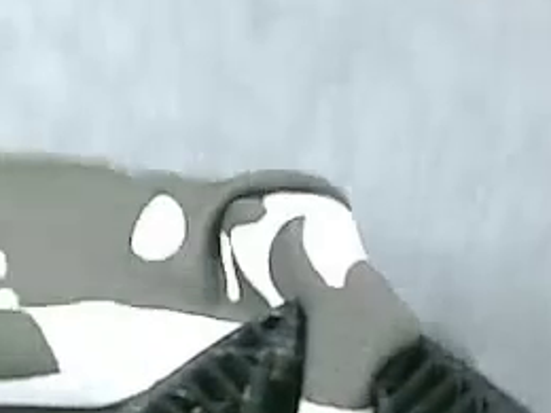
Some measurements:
From the lens, the spot at pixel (119, 98) is about 42 centimeters away.
The camera depth at the spot at pixel (295, 166) is 40 centimeters.
The depth of the spot at pixel (405, 178) is 39 centimeters.
The camera's distance to the spot at pixel (64, 102) comes out to 42 centimeters.
A straight line from the spot at pixel (418, 106) to the spot at pixel (119, 98) would be 13 centimeters long.
In this image, the depth of the spot at pixel (418, 106) is roughly 41 centimeters.
The distance between the lens and the spot at pixel (482, 225) is 38 centimeters.
A straight line from the spot at pixel (295, 166) to the spot at pixel (405, 178) would be 5 centimeters long.
